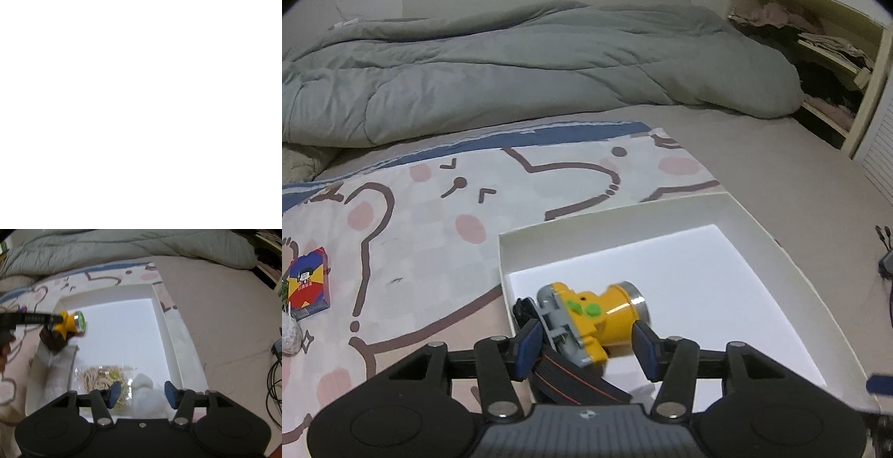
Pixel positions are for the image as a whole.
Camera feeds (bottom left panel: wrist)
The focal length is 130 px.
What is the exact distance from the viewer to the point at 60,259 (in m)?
0.46

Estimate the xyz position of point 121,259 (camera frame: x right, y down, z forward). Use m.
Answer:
(-0.111, -0.465, 0.539)

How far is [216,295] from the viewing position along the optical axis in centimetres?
39.9

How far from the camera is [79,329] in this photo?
0.26 metres

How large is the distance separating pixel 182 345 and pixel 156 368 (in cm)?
6.5

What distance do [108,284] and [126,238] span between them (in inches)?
13.93

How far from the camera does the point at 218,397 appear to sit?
0.08m

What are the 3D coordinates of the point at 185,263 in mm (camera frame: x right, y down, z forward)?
(210, -443, 534)

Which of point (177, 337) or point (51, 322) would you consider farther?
point (177, 337)

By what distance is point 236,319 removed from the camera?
13.36 inches

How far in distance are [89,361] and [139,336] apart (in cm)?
11.9

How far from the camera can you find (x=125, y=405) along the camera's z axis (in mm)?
188

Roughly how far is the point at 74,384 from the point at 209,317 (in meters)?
0.37

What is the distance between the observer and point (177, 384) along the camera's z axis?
7.63 inches

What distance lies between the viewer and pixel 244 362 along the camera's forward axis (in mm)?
260

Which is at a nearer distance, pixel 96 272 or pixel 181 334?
pixel 181 334

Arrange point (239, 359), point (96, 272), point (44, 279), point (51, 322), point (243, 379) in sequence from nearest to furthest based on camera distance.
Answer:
1. point (51, 322)
2. point (243, 379)
3. point (239, 359)
4. point (96, 272)
5. point (44, 279)

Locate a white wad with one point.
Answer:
(145, 394)

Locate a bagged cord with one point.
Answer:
[104,377]
